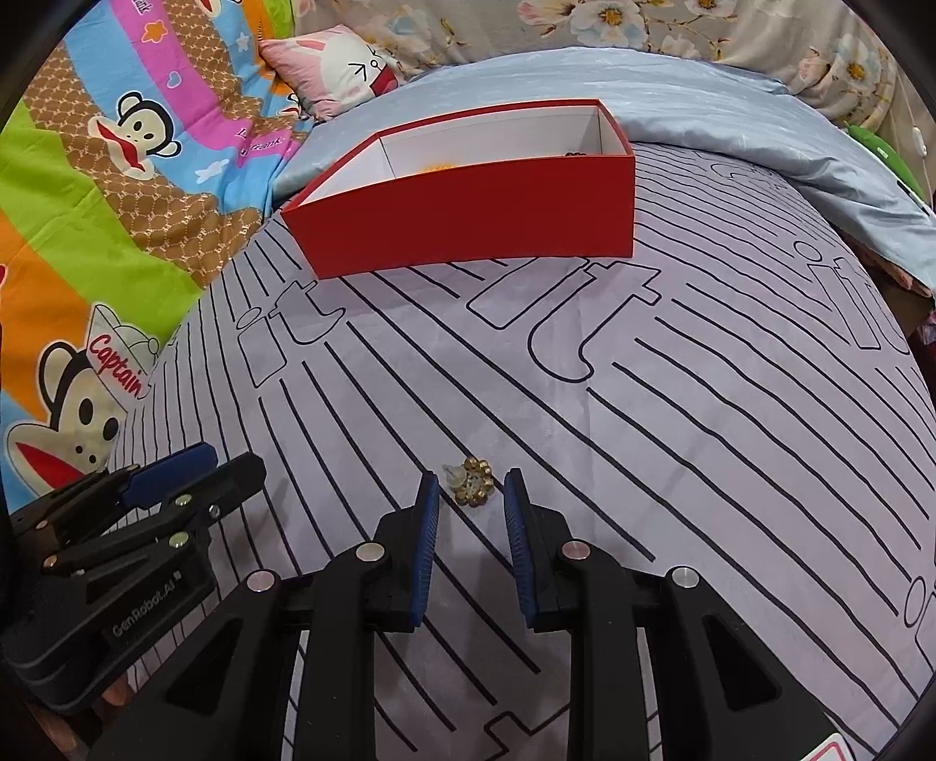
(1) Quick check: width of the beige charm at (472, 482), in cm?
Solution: 1.7
